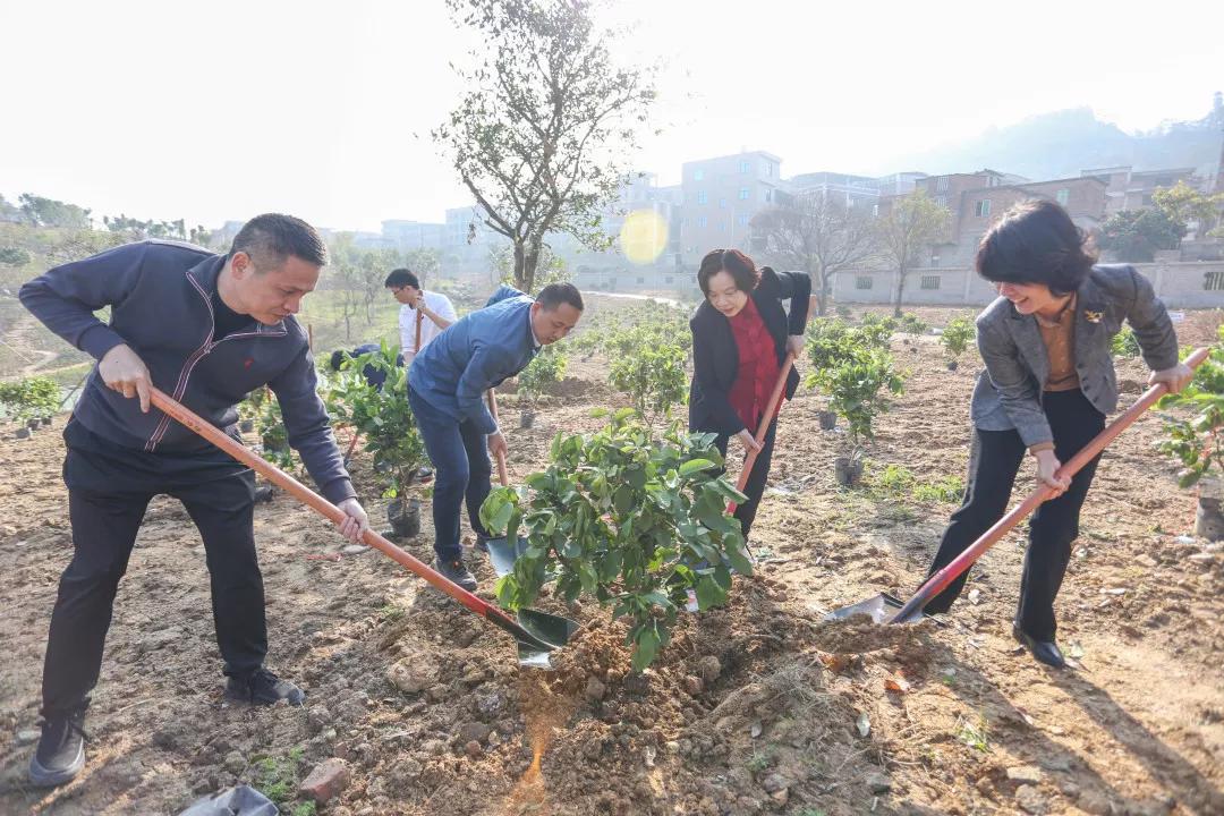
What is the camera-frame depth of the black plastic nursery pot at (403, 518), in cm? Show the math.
Edge pixels: (403, 497), (403, 539)
Real span across the view ~ 27.7 cm
Span in pixels = 539 - 497 = 42 px
Focal length ~ 640 px
Distance from the camera = focal length * real span / span in pixels = 640 * 27.7 / 42 = 422.1 cm
